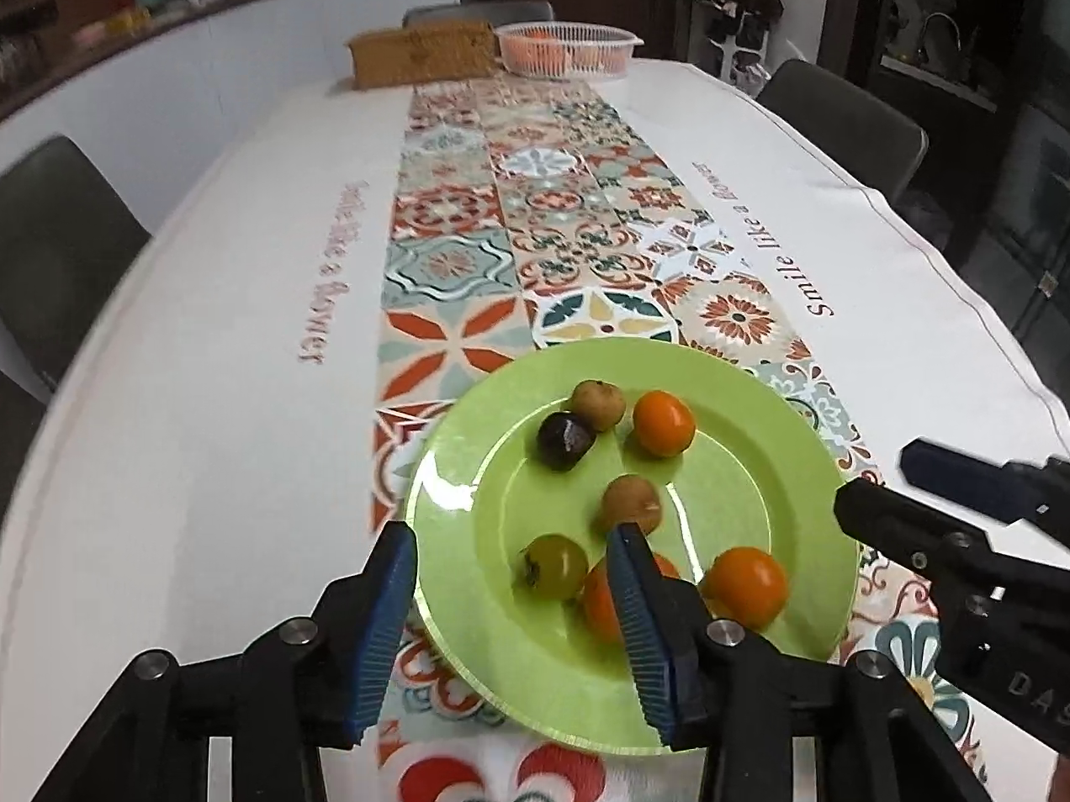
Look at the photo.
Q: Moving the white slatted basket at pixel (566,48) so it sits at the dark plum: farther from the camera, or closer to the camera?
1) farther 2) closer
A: 2) closer
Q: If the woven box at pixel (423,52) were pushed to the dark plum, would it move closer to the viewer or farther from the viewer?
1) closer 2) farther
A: 1) closer
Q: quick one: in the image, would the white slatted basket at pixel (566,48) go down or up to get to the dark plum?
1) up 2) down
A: 2) down
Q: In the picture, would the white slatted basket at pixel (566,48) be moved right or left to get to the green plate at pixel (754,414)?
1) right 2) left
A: 1) right
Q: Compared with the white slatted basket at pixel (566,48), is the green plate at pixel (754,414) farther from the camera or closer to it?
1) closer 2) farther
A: 1) closer
